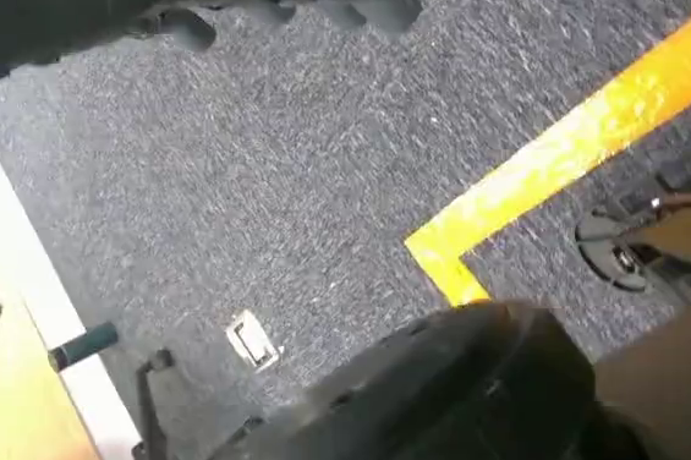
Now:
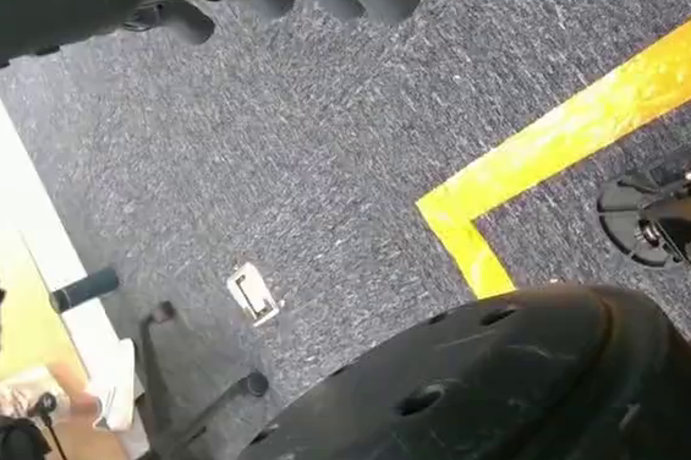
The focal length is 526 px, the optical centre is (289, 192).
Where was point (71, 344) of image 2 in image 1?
[71, 404]
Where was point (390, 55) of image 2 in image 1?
[370, 102]
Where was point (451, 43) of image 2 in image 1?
[426, 88]
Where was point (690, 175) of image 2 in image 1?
[655, 202]
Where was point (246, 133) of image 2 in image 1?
[238, 182]
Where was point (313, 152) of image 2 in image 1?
[303, 197]
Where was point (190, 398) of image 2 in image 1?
[190, 450]
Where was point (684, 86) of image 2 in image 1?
[642, 119]
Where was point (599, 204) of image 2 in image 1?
[577, 234]
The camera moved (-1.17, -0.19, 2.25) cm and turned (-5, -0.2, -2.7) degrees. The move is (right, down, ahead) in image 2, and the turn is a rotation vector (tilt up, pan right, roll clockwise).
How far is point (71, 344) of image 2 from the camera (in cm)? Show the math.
In image 1: (71, 404)
Lens distortion: small
Corrected for the turn = (71, 404) rotated by (5, 0.2, 2.7) degrees = (71, 342)
Disparity in y = 342 − 344 = -2 px, too small to triangulate
Estimated depth ≈ 167.0 cm
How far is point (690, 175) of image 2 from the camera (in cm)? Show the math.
In image 1: (655, 202)
Lens distortion: small
Corrected for the turn = (655, 202) rotated by (5, 0.2, 2.7) degrees = (658, 173)
Disparity in x = 658 − 690 = -32 px
Pixels from centre = 658 − 289 = 369 px
Depth = (focal length × move right − pixels from centre × move ahead) / disparity = (526 × (-1.17) − 369 × 2.25) / (-32) = (-615.42 − 830.25) / (-32) = -1445.67 / (-32) = 45.2 cm
